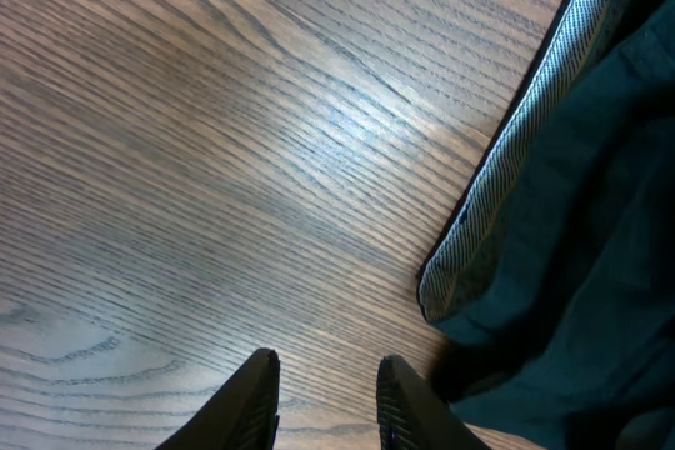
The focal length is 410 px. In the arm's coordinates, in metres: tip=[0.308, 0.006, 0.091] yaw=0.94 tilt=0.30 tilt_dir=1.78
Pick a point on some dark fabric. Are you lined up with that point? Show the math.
Dark fabric: pixel (650, 161)
Going straight down, the gripper lands at: (286, 248)
Error right in the picture ≈ 0.176 m
Error up in the picture ≈ 0.042 m
Picture right, in the arm's axes = (cos(yaw), sin(yaw)) = (cos(0.94), sin(0.94)) = (0.590, 0.808)
Picture up, in the arm's axes = (-sin(yaw), cos(yaw)) = (-0.808, 0.590)
Move = error right × picture right + error up × picture up = 0.176 × (0.590, 0.808) + 0.042 × (-0.808, 0.590) = (0.070, 0.167) m
Target = tip + move = (0.308, 0.006) + (0.070, 0.167) = (0.378, 0.173) m
Distance to move = √(0.070² + 0.167²) = 0.181 m
Lined up (within 0.02 m)? 0.181 ≥ 0.02, so no
